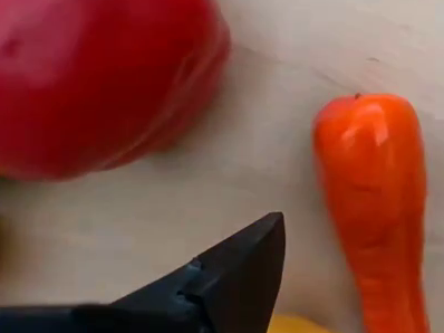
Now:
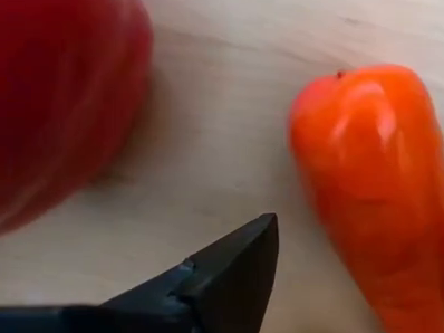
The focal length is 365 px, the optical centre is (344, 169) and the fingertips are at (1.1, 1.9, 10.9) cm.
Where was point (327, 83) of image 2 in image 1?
[346, 101]
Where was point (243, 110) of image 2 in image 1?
[282, 111]
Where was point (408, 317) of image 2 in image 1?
[379, 286]
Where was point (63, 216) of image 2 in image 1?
[133, 173]
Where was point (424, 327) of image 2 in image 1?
[390, 296]
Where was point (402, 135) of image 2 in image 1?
[394, 146]
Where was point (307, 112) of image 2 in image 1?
[328, 119]
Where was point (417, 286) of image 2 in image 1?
[389, 260]
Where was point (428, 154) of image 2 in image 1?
[412, 164]
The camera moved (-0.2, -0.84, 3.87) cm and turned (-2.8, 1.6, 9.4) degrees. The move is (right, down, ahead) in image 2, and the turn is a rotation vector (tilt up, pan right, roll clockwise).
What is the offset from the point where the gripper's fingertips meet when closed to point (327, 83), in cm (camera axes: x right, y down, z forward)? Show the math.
Same point in image 1: (346, 101)
Lens distortion: small
Without the rotation = (346, 101) rotated by (2.8, -1.6, -9.4) degrees = (323, 84)
Disparity in x = 323 - 327 = -4 px, too small to triangulate
Depth ≈ 11.2 cm
Right of the camera = (x - centre x) · depth / focal length = (327 - 344) · 11.2 / 365 = -0.5 cm
Down from the camera = (y - centre y) · depth / focal length = (83 - 169) · 11.2 / 365 = -2.6 cm
From the fingertips = (right, down, depth) - fingertips = (-0.5, -2.6, 11.2) - (1.1, 1.9, 10.9) = (-1.6, -4.5, 0.3) cm
Between the fingers? no
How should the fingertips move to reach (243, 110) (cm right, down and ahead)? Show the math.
Same point in image 1: (282, 111)
Lens distortion: small
Without the rotation = (282, 111) rotated by (2.8, -1.6, -9.4) degrees = (261, 104)
Disparity in x = 261 - 243 = 18 px
Pixels from centre = 261 - 344 = -83 px
Depth = (focal length · move right - pixels from centre · move ahead) / disparity = (365 · (-0.2) - (-83) · 3.87) / 18 = (-73 - (-321.21)) / 18 = 248.21 / 18 = 13.8 cm
Right of the camera = (x - centre x) · depth / focal length = (243 - 344) · 13.8 / 365 = -3.8 cm
Down from the camera = (y - centre y) · depth / focal length = (110 - 169) · 13.8 / 365 = -2.2 cm
From the fingertips = (right, down, depth) - fingertips = (-3.8, -2.2, 13.8) - (1.1, 1.9, 10.9) = (-4.9, -4.1, 2.9) cm
Between the fingers? no
